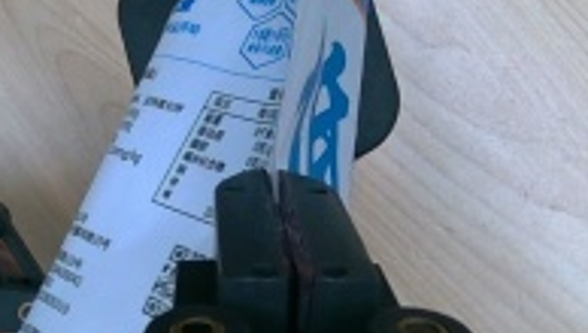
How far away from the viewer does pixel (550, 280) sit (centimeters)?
Its depth is about 27.6 cm.

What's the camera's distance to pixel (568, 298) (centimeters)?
That's 27.6 cm.

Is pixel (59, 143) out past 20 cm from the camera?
Yes

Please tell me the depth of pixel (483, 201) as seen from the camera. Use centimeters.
It's about 27.7 cm away.

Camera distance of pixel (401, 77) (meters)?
Depth: 0.279 m.

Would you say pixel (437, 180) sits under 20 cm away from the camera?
No

